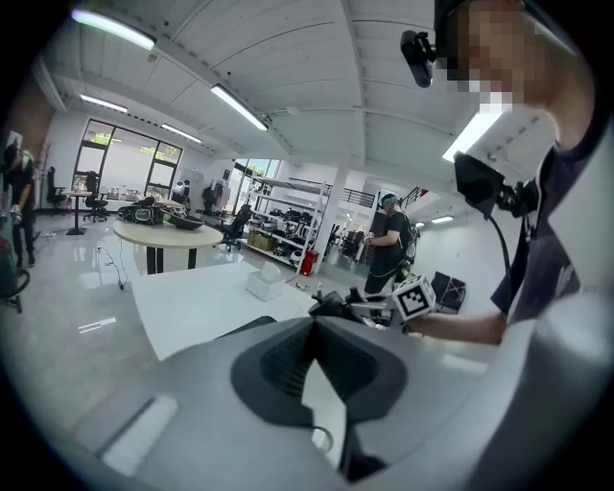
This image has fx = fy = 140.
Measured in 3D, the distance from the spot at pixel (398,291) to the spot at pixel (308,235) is 251.8 centimetres.
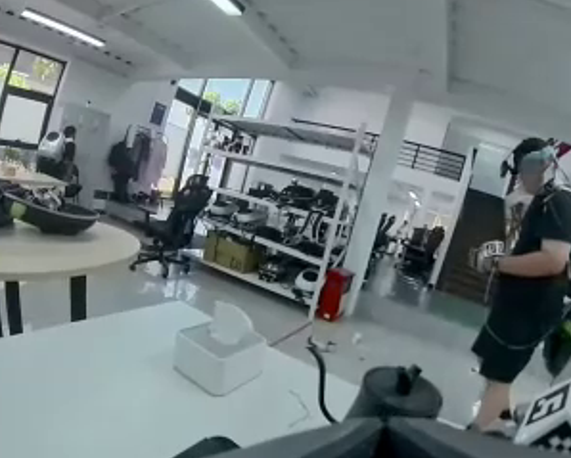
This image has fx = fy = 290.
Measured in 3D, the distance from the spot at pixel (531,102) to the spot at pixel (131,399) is 365.2 centimetres.
